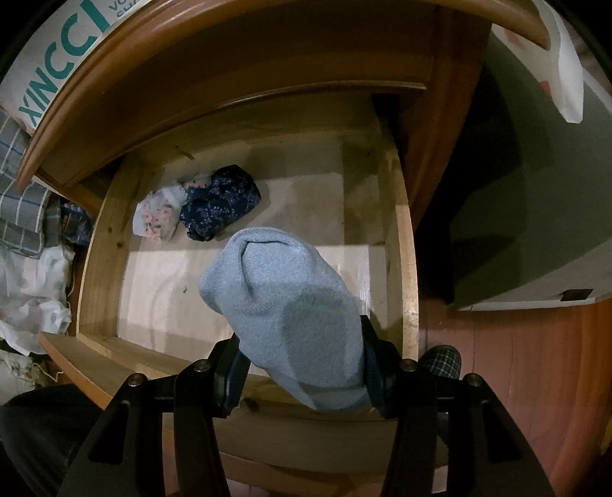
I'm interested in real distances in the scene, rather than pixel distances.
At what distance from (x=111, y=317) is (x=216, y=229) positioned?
0.212m

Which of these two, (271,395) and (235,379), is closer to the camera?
(235,379)

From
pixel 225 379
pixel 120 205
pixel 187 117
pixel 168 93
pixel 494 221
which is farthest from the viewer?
pixel 120 205

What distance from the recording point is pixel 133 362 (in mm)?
156

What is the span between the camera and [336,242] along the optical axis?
221 millimetres

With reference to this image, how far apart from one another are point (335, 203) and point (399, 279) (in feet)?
0.388

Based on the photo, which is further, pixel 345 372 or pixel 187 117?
pixel 187 117

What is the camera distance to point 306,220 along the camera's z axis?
9.23 inches

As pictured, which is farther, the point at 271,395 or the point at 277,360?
the point at 271,395

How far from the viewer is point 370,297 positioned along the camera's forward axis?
0.654ft

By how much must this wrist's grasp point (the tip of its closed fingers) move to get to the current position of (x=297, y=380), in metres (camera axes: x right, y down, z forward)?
(-0.004, 0.012, -0.044)

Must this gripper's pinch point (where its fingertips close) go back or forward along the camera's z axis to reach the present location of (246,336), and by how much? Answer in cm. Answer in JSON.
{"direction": "back", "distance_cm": 4.3}

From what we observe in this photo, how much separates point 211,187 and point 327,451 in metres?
0.246

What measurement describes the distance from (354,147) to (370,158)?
0.026 metres

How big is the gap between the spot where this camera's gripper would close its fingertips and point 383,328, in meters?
0.091

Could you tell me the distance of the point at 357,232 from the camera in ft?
0.722

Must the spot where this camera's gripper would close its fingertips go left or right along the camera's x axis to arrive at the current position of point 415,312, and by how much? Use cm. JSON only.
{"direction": "right", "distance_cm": 6.4}

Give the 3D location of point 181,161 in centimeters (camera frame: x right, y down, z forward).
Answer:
(-18.8, -14.9, 30.2)

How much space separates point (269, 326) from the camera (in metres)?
0.084

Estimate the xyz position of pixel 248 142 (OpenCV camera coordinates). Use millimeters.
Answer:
(-76, -156, 280)

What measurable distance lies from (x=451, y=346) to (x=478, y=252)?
0.225 meters

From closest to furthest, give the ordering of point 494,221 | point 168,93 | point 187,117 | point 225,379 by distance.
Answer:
point 225,379, point 168,93, point 187,117, point 494,221

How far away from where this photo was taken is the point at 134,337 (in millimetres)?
236

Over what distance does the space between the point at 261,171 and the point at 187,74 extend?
0.178 meters

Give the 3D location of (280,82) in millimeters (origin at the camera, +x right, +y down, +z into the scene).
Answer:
(-13, -98, 103)

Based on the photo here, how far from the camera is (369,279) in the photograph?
0.204 meters

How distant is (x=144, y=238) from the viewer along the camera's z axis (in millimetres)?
277
